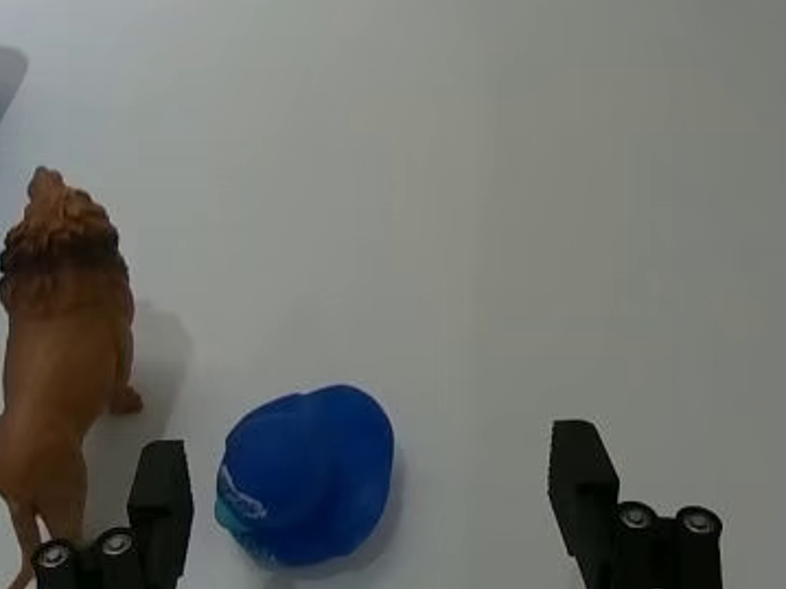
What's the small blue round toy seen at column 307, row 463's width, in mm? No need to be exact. 46
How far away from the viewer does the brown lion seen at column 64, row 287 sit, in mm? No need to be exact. 220
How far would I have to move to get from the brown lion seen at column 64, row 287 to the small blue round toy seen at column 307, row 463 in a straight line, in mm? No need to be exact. 77
